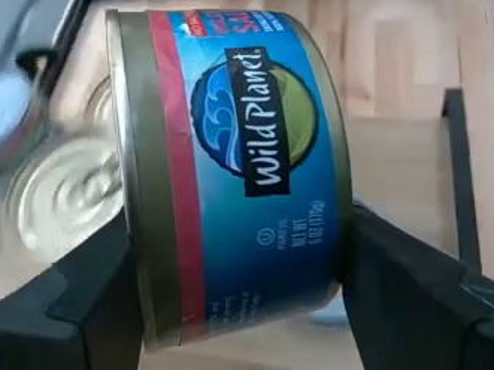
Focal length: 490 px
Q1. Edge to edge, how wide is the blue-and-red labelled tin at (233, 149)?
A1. 4.2 centimeters.

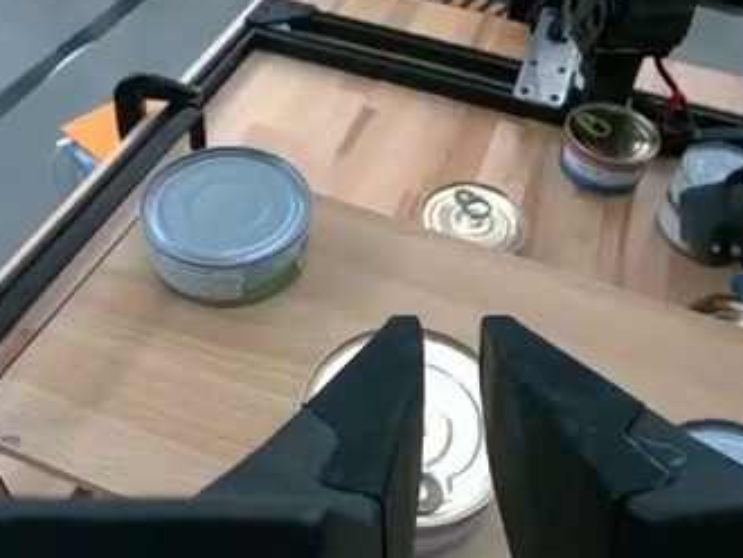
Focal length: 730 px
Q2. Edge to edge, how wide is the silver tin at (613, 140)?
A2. 8.6 centimeters.

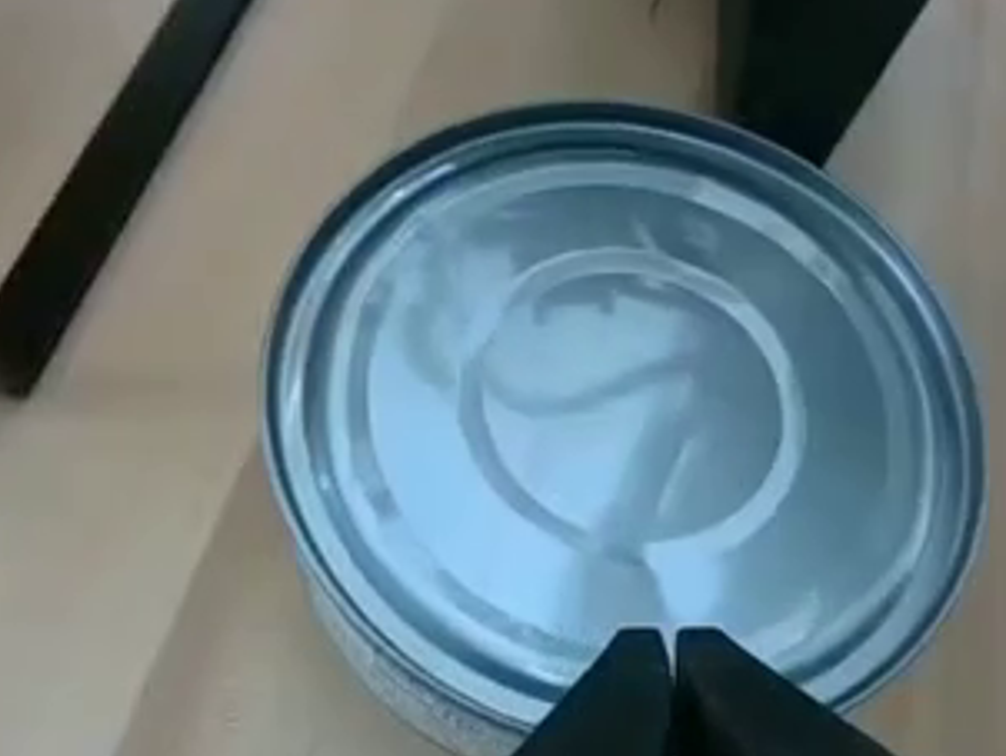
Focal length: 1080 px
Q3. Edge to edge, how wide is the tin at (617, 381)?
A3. 7.5 centimeters.

